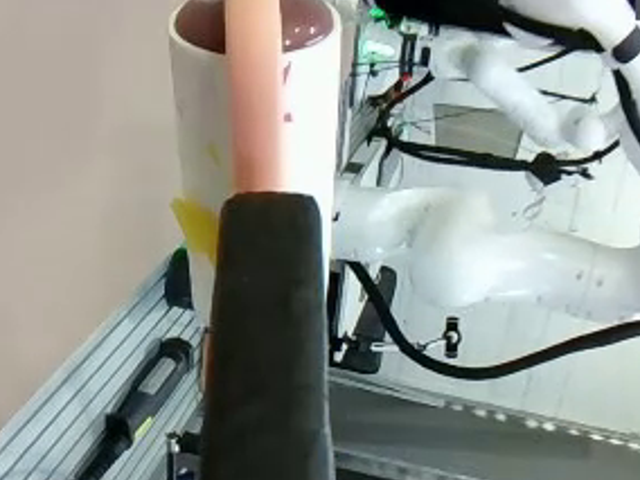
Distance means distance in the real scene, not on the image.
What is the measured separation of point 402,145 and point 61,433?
7.013 ft

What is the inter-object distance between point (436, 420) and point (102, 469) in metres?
3.69

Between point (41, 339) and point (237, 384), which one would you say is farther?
point (41, 339)

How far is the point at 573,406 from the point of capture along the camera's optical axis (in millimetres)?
4424

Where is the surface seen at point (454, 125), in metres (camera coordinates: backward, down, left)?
(-2.830, -0.406, -0.472)

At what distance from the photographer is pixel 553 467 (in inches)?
163.39

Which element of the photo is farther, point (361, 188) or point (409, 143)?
point (409, 143)

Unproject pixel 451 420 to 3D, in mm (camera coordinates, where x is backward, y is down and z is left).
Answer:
(-4401, 974, -741)

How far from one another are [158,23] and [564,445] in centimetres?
426.0

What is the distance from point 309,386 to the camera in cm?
11.7

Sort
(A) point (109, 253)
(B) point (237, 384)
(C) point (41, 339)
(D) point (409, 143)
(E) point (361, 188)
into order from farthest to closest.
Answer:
(D) point (409, 143)
(E) point (361, 188)
(A) point (109, 253)
(C) point (41, 339)
(B) point (237, 384)

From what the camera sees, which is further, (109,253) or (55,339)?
(109,253)

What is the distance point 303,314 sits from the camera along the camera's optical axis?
0.13 metres

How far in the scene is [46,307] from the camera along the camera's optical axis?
44.2 centimetres

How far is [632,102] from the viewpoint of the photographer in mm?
918

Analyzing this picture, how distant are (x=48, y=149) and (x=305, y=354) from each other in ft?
1.10

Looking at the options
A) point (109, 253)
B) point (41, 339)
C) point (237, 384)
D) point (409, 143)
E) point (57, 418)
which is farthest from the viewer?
point (409, 143)

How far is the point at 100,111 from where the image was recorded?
1.534 feet

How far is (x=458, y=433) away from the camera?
4.31 m

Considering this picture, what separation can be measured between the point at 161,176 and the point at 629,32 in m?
0.61

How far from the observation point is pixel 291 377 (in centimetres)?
11.7

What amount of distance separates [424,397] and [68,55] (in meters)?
4.30

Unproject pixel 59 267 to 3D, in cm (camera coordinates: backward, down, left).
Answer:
(-45.1, 1.4, 14.8)
